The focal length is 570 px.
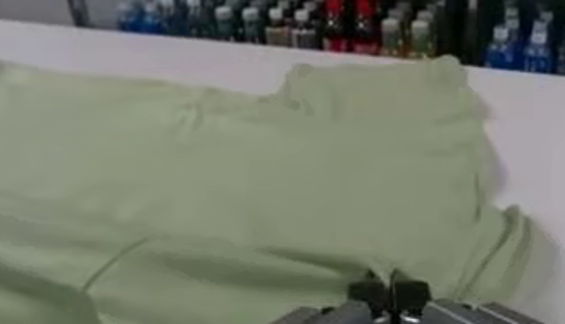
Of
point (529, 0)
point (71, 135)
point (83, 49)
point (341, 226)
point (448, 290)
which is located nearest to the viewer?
point (448, 290)

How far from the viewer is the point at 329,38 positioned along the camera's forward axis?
138.2 cm

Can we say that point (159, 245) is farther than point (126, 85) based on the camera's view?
No

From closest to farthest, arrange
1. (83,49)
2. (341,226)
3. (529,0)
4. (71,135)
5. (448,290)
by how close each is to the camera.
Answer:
(448,290), (341,226), (71,135), (83,49), (529,0)

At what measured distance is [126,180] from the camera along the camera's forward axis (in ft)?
1.460

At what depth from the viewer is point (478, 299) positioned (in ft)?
0.990

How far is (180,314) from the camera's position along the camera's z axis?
328mm

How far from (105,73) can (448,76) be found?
341 mm

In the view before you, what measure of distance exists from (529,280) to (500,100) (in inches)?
8.32

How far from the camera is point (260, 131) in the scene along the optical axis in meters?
0.477

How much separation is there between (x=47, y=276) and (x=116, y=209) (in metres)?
0.073

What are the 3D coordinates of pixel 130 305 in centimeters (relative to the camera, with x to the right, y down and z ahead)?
(-8.3, 8.0, 33.4)

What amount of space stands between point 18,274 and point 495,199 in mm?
303

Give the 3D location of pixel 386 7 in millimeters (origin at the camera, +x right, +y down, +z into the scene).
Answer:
(255, -375, 1370)

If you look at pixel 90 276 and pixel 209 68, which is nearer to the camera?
pixel 90 276

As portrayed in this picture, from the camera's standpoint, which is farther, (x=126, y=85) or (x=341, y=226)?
(x=126, y=85)

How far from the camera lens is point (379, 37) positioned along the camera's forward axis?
1.350 m

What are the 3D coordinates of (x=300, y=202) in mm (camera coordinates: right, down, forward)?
(14, 28, 397)

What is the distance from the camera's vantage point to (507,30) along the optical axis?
48.08 inches

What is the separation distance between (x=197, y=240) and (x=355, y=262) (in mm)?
103

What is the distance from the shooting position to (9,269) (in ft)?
1.214

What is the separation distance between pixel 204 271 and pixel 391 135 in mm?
187

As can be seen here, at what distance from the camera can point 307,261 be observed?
1.117 feet
